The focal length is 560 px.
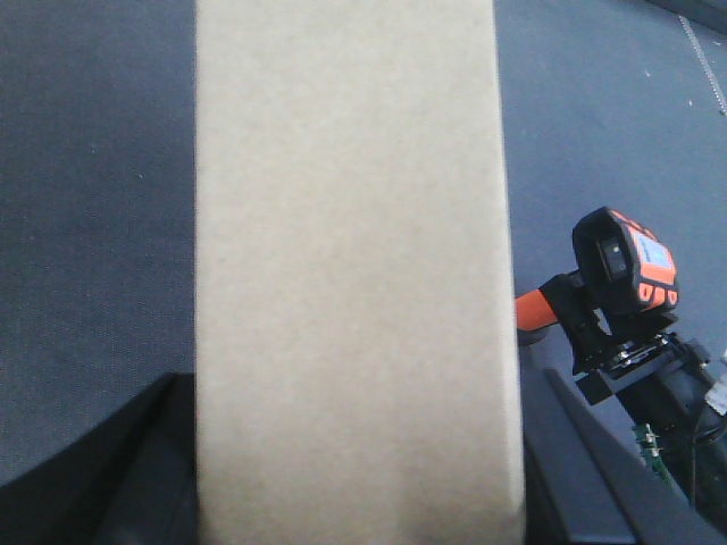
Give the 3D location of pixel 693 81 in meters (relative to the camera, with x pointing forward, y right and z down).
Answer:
(0.868, 0.533, -0.250)

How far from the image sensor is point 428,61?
81 mm

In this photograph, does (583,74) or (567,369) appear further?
(583,74)

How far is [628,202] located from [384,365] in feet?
2.233

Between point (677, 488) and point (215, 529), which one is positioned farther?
point (677, 488)

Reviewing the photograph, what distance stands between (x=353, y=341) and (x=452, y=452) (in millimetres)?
20

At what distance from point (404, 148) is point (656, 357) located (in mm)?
364

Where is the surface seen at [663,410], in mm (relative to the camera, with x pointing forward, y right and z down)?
(368, 207, 109)

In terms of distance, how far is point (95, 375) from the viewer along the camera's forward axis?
34.2 centimetres

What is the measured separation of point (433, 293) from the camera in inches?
3.00

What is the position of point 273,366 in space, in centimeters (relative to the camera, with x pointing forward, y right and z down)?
(7.7, -1.0, 1.7)

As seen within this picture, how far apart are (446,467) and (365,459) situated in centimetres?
1.1

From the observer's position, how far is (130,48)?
1.444 feet

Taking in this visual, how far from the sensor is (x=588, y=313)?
416mm

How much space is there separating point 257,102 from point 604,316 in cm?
37.4

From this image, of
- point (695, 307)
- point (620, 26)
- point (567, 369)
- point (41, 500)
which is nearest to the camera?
point (41, 500)

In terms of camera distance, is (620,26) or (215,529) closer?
(215,529)

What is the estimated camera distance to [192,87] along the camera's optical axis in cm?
45.3

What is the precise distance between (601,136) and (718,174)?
9.36 inches

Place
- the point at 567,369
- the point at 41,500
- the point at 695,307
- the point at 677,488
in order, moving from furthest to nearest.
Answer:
the point at 695,307
the point at 567,369
the point at 677,488
the point at 41,500

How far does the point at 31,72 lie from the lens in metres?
0.397

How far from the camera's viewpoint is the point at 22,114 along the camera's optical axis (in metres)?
0.383

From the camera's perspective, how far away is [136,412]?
84 millimetres
